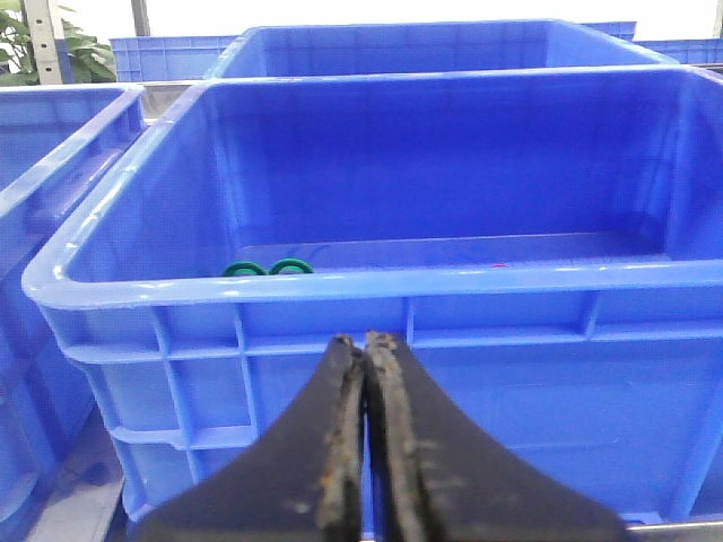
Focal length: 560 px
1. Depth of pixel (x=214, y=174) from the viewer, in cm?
about 46.0 centimetres
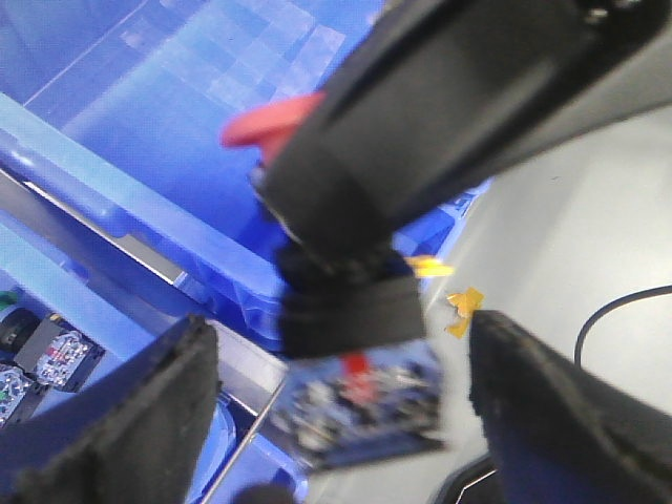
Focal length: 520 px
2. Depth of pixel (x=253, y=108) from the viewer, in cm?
about 46.5 centimetres
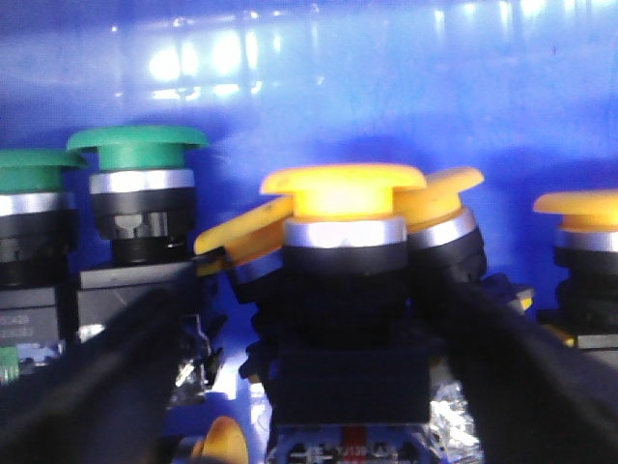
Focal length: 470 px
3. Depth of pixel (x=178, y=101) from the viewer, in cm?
about 15.8 centimetres
